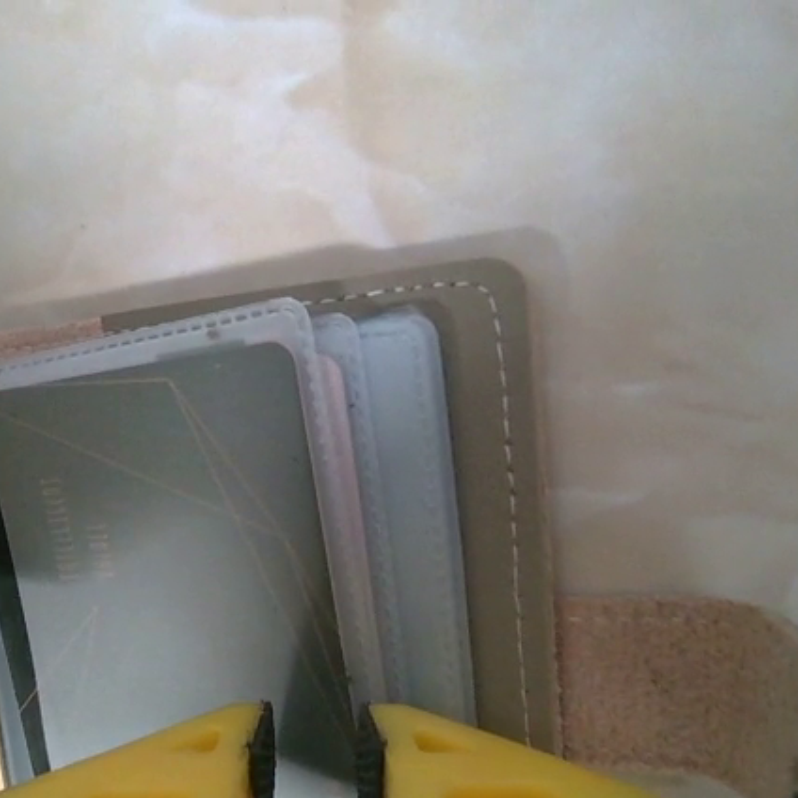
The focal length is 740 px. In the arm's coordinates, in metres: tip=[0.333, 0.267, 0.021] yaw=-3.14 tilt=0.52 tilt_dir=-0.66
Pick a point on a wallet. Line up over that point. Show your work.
Wallet: at (512, 490)
Where the gripper would land: (327, 730)
Error right in the image ≈ 0.021 m
Error up in the image ≈ 0.031 m
Image right, in the arm's axes = (cos(yaw), sin(yaw)) = (cos(-3.14), sin(-3.14)) = (-1.000, -0.002)
Image up, in the arm's axes = (-sin(yaw), cos(yaw)) = (0.002, -1.000)
Move = error right · image right + error up · image up = 0.021 · (-1.000, -0.002) + 0.031 · (0.002, -1.000) = (-0.021, -0.031) m
Goal = tip + move = (0.333, 0.267) + (-0.021, -0.031) = (0.312, 0.236) m
Distance to move = √((-0.021)² + (-0.031)²) = 0.037 m
Lined up before moving (within 0.02 m)? 0.037 ≥ 0.02, so no
